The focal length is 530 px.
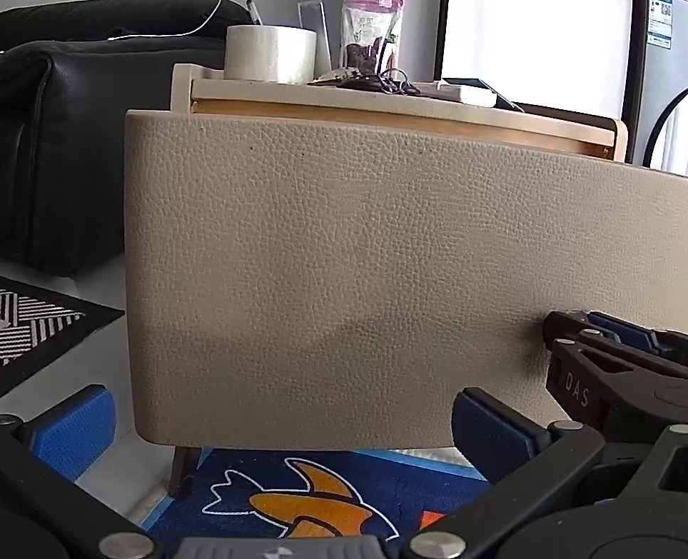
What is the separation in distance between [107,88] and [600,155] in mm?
895

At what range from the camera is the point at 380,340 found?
236 mm

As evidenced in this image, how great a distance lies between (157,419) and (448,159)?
0.574 feet

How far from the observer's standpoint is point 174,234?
205 millimetres

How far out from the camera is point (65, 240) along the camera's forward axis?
97.2 centimetres

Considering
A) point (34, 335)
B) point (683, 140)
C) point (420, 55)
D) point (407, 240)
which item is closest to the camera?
point (407, 240)

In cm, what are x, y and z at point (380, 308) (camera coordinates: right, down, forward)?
(1.6, 1.2, 23.0)

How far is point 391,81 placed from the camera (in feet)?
1.437

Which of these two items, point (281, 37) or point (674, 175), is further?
point (281, 37)

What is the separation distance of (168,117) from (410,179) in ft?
0.322

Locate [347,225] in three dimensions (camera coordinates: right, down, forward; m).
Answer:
(0.001, -0.022, 0.215)

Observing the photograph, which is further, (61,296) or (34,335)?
(61,296)

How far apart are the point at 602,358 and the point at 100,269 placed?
1.153 m

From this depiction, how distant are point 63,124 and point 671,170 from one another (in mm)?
1347

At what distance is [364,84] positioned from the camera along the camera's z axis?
0.434 meters

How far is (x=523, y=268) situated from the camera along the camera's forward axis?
0.236 m

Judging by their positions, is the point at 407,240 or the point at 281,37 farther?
the point at 281,37

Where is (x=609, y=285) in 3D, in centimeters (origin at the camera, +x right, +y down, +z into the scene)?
(13.7, 0.4, 25.0)

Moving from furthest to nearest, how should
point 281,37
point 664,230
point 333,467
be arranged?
1. point 333,467
2. point 281,37
3. point 664,230

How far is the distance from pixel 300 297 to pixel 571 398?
0.116 meters

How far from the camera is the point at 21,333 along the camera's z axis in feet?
2.695

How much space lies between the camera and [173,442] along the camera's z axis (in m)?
0.240

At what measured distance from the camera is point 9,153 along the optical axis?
0.906 meters
